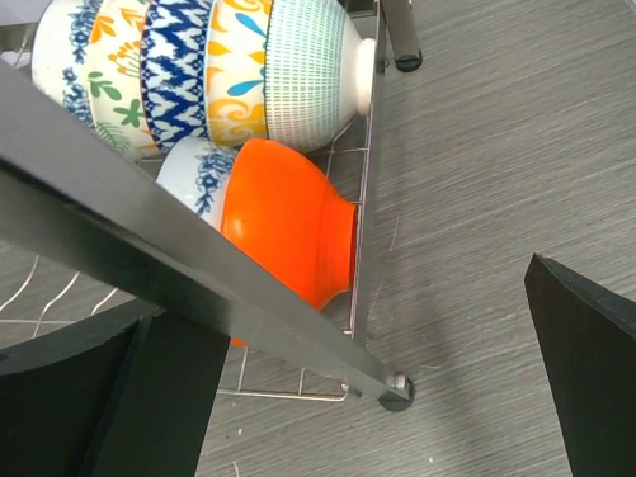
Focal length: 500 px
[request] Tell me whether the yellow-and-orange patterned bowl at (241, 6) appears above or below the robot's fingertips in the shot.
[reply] above
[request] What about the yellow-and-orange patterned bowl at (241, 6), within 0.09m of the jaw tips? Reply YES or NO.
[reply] NO
